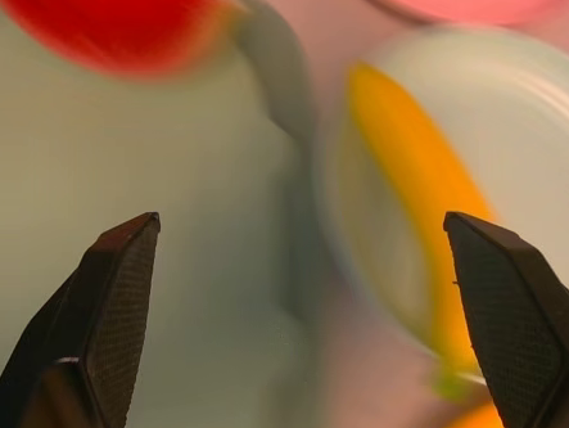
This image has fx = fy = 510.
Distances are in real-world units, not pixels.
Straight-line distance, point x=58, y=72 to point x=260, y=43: 0.111 m.
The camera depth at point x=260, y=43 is 0.285 m.
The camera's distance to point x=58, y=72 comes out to 0.263 m.
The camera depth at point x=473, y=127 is 0.289 m.
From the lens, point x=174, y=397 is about 0.231 m away.
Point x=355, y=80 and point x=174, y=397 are 0.176 m apart.
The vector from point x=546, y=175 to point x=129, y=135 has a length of 0.229 m.
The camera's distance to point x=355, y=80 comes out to 0.256 m.
